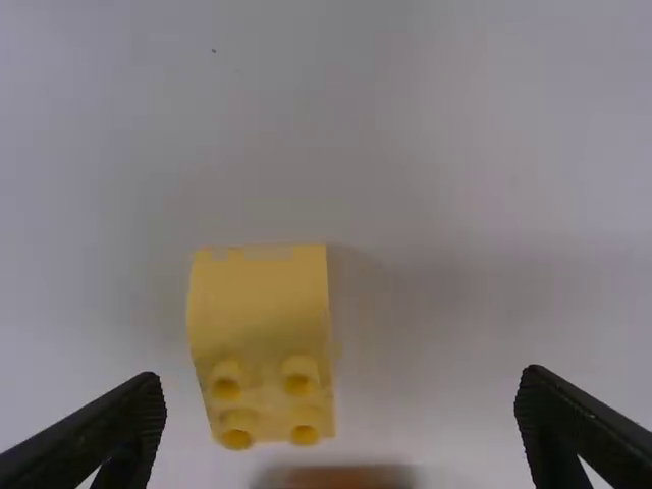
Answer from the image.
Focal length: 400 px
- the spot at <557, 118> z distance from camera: 8.9 cm
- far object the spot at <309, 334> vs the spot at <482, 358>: The spot at <482, 358>
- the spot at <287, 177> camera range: 9.3 cm
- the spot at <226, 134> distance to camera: 8.8 cm
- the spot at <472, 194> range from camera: 9.7 cm
